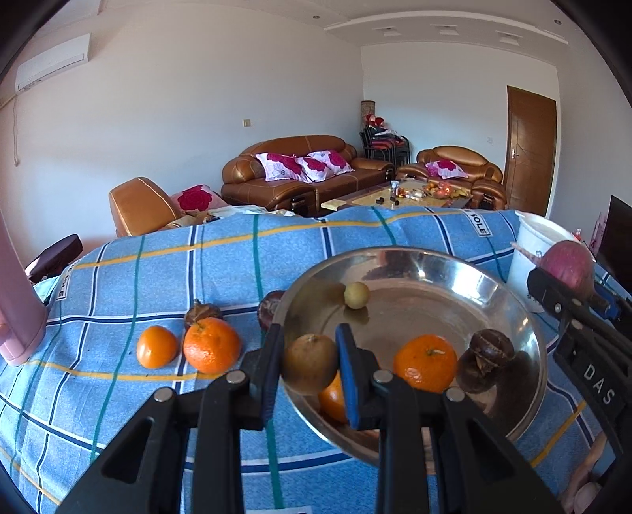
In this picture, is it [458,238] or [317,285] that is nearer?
[317,285]

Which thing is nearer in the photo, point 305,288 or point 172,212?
point 305,288

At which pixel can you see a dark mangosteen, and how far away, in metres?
(488, 354), 0.141 metres

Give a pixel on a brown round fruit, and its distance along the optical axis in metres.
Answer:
[310, 364], 0.097 metres

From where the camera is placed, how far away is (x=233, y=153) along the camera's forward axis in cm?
238.0

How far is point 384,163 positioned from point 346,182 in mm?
1149

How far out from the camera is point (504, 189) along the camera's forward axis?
2.243 m

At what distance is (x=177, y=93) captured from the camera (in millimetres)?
1631

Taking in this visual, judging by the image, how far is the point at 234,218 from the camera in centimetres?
28.5

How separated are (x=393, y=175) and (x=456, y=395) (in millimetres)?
3676

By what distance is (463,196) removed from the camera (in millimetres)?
1757

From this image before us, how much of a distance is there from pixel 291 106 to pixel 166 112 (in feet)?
5.406

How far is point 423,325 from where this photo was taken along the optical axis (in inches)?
8.36

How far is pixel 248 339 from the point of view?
209mm

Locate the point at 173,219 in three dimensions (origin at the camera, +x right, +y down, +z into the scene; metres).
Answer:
(-0.638, -0.242, 0.999)

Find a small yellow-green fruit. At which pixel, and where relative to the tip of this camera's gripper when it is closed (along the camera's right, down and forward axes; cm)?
[356,295], offset (4.6, -1.1, 9.9)

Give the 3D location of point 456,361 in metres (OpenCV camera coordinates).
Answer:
(0.100, 0.062, 0.134)

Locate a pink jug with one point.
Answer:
(16, 301)

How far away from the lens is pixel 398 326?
214 mm

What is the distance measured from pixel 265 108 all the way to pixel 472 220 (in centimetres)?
293.7

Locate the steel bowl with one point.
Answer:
(521,316)

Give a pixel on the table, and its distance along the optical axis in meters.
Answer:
[158, 257], 0.253 meters

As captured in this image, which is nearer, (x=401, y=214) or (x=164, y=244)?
(x=164, y=244)
